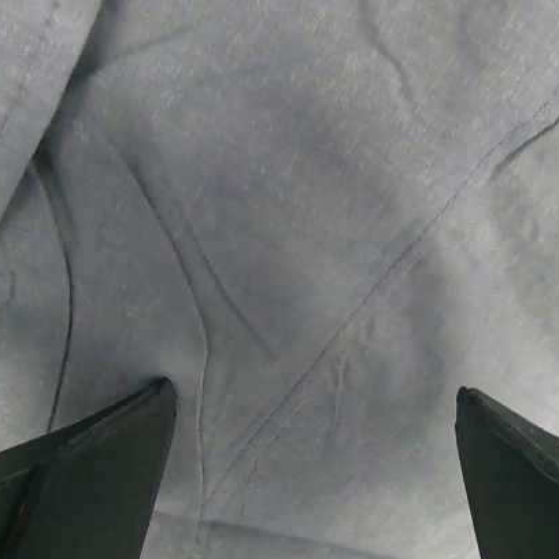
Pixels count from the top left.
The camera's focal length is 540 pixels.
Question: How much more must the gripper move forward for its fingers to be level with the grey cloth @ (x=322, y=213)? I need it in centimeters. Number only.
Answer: 2.3

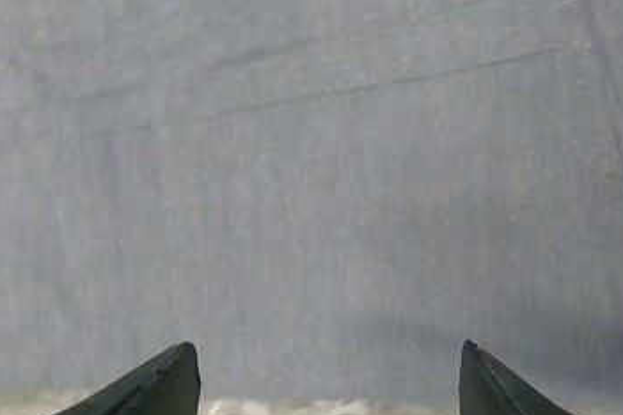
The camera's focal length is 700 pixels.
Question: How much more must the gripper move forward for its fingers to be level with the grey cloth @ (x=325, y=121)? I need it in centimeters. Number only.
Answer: 8.9

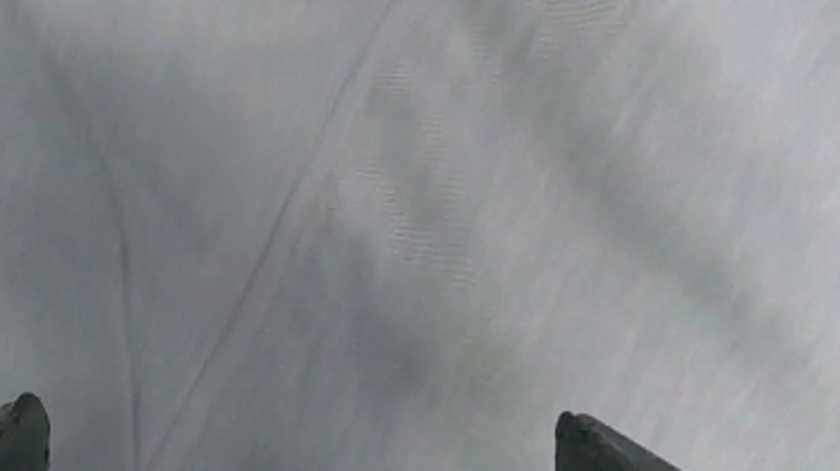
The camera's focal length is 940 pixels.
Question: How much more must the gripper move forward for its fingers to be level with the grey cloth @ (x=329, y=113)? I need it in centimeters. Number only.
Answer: 7.2

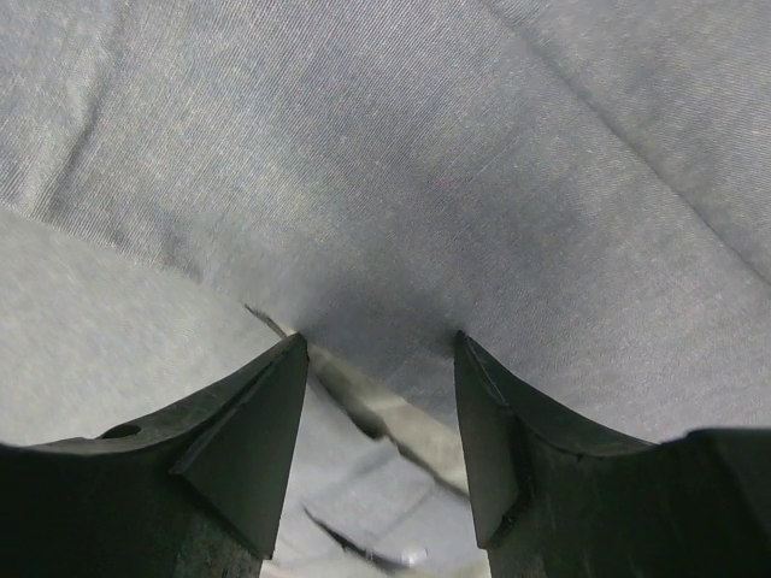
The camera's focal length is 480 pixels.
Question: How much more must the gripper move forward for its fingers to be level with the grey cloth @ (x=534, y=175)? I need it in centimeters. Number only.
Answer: 1.4

